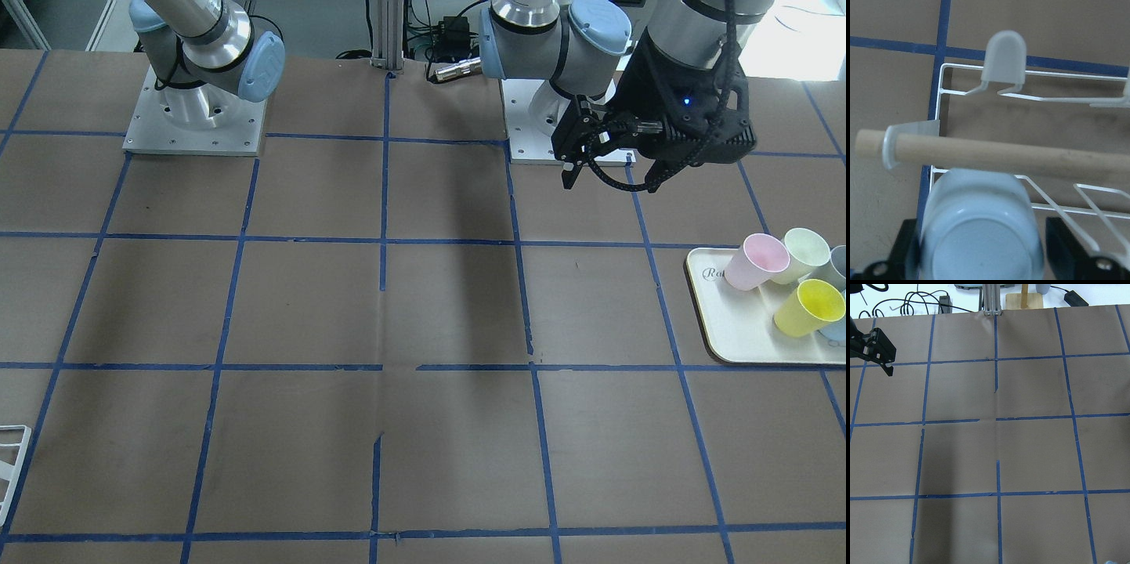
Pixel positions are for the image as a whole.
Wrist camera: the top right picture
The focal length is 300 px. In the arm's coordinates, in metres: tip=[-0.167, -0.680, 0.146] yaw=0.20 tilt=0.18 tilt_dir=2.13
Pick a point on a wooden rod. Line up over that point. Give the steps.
Wooden rod: pixel (1009, 156)
Where the gripper would land: (981, 232)
Error right in the image: about 0.014 m
Error up in the image: about 0.042 m
Image right, in the arm's axes = (cos(yaw), sin(yaw)) = (cos(0.20), sin(0.20)) = (0.980, 0.199)
Image up, in the arm's axes = (-sin(yaw), cos(yaw)) = (-0.199, 0.980)
Move = error right * image right + error up * image up = 0.014 * (0.980, 0.199) + 0.042 * (-0.199, 0.980) = (0.005, 0.044) m
New position = tip + move = (-0.167, -0.680) + (0.005, 0.044) = (-0.162, -0.636) m
Distance to move = sqrt(0.005^2 + 0.044^2) = 0.044 m
Lined up already (within 0.02 m)? 0.044 >= 0.02, so no
